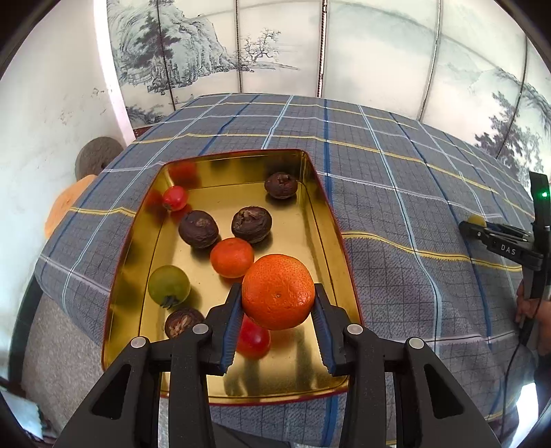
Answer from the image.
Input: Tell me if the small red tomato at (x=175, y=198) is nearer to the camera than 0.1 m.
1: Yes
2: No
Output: 2
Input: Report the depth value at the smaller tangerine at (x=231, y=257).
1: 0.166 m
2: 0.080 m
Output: 1
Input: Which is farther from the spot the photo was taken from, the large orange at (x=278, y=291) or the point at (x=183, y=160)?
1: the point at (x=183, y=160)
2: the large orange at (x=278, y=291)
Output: 1
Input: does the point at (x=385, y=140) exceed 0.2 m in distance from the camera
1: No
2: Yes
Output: 2
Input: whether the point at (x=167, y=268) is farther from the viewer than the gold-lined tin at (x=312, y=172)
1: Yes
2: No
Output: 2
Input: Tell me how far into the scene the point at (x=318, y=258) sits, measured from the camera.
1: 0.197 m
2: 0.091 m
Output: 1
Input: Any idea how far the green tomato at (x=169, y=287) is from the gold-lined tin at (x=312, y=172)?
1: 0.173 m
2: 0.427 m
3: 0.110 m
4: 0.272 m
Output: 1
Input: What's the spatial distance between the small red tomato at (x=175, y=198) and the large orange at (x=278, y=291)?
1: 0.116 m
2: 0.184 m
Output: 2
